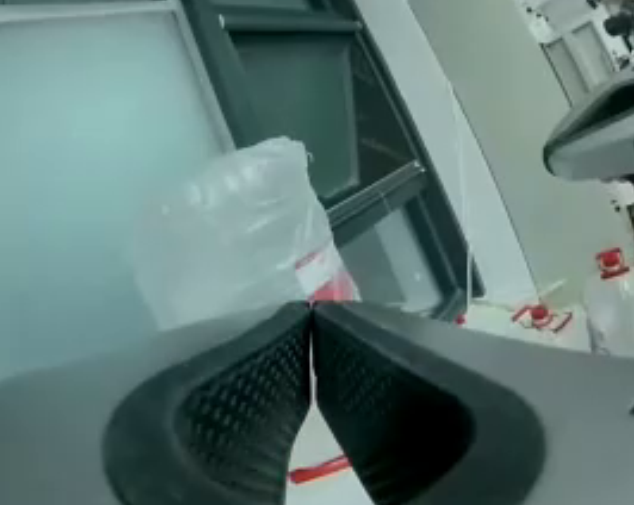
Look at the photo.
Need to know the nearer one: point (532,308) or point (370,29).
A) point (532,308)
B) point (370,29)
A
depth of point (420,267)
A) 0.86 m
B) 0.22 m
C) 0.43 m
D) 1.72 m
D
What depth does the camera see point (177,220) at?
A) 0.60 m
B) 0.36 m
B
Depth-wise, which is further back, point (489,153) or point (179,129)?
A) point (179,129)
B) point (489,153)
B
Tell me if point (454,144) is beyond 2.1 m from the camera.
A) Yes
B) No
B
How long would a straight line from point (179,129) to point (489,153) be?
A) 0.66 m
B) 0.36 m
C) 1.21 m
C
